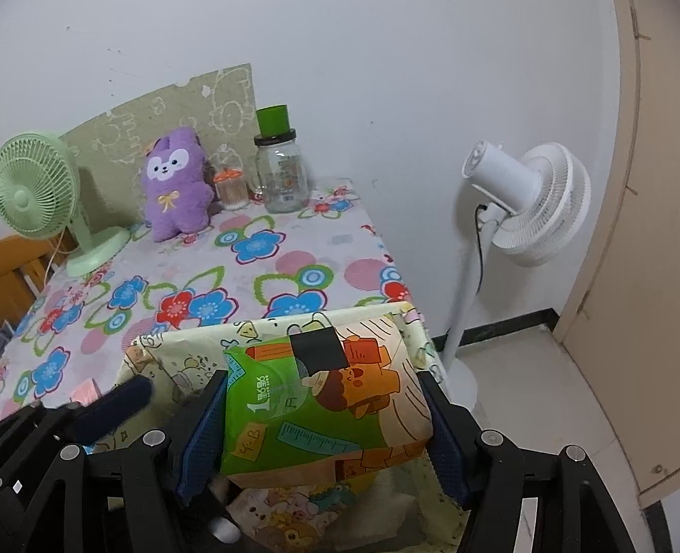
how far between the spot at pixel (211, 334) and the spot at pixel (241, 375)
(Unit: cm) Straight line: 9.0 centimetres.
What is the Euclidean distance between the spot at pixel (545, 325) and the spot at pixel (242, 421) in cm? 146.7 centimetres or so.
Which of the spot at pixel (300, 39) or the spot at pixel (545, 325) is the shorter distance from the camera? It looks like the spot at pixel (300, 39) is nearer.
